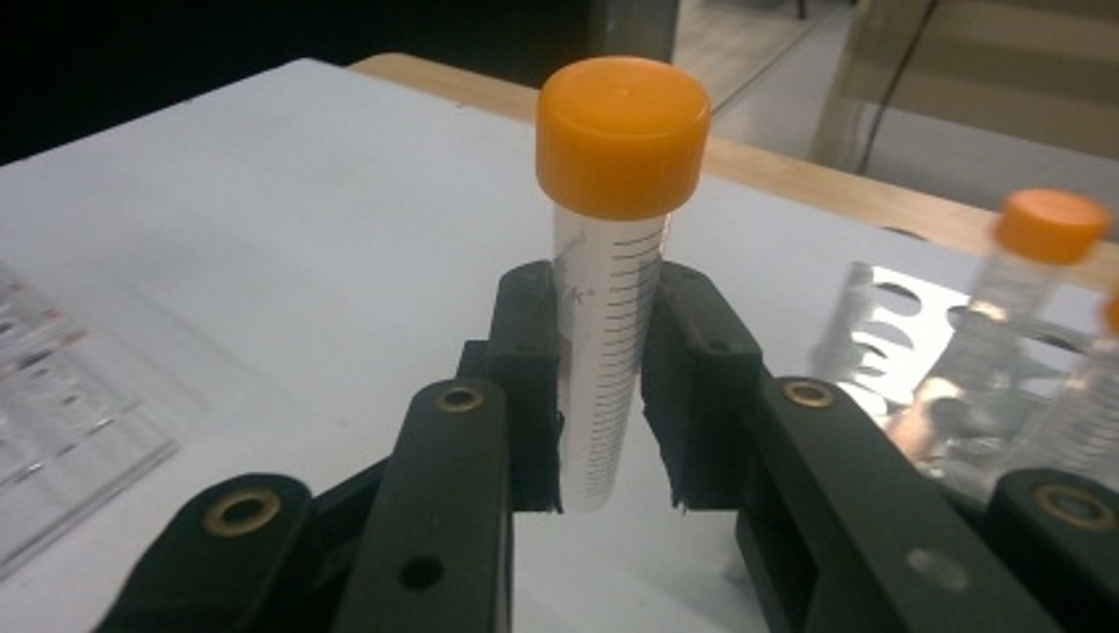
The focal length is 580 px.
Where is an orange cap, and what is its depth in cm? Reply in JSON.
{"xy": [624, 112], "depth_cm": 6.0}
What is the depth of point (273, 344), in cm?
27.8
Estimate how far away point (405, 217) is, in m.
0.36
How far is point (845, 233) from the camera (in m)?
0.35
